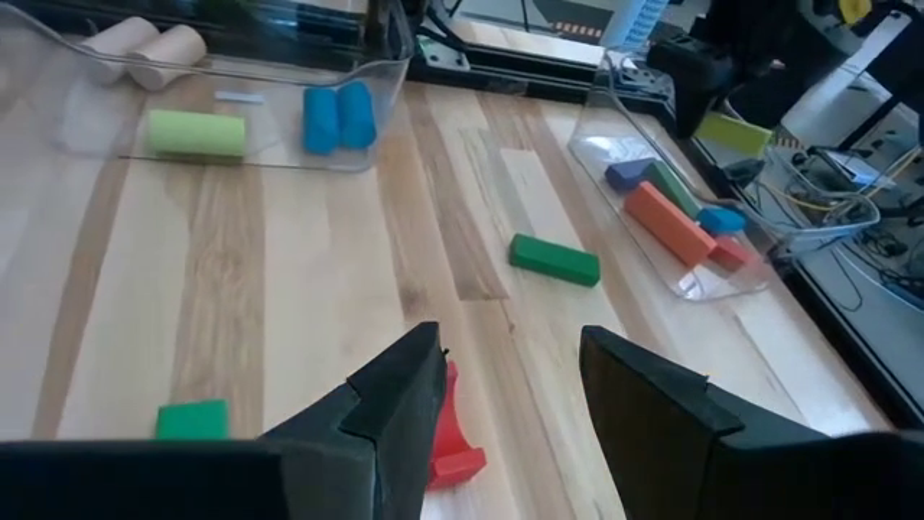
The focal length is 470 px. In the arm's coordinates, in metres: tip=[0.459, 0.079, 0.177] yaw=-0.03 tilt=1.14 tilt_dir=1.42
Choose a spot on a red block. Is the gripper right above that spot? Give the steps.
Red block: pixel (451, 442)
Spot straight below the gripper: below the picture
Offset right in the picture ≈ 0.022 m
Offset up in the picture ≈ 0.044 m
Picture right, in the arm's axes = (cos(yaw), sin(yaw)) = (cos(-0.03), sin(-0.03)) = (1.000, -0.030)
Picture up, in the arm's axes = (-sin(yaw), cos(yaw)) = (0.030, 1.000)
Move = offset right · picture right + offset up · picture up = 0.022 · (1.000, -0.030) + 0.044 · (0.030, 1.000) = (0.023, 0.043) m
New position = tip + move = (0.459, 0.079) + (0.023, 0.043) = (0.482, 0.122) m
Length of the move = √(0.023² + 0.043²) = 0.049 m
Lined up (within 0.02 m)? 0.049 ≥ 0.02, so no
